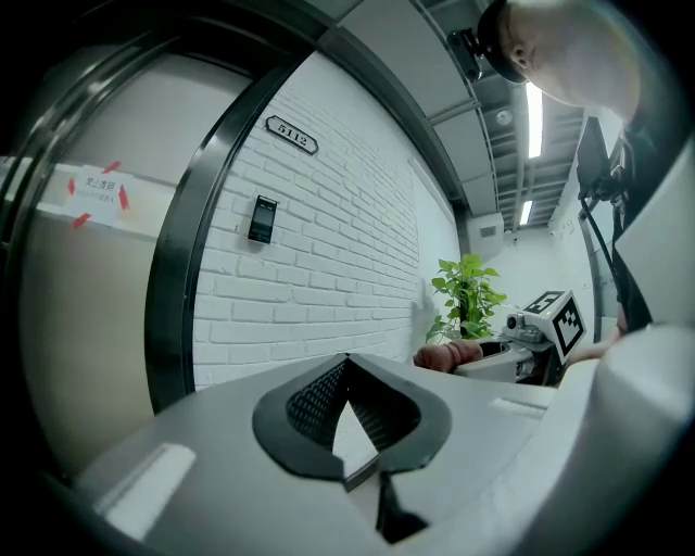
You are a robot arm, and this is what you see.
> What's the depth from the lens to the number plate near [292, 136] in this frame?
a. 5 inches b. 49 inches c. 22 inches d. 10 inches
c
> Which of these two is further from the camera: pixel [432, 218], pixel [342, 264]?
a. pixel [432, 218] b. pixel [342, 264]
a
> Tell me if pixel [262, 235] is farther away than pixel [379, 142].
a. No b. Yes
a
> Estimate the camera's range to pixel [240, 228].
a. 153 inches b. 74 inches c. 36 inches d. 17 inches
d
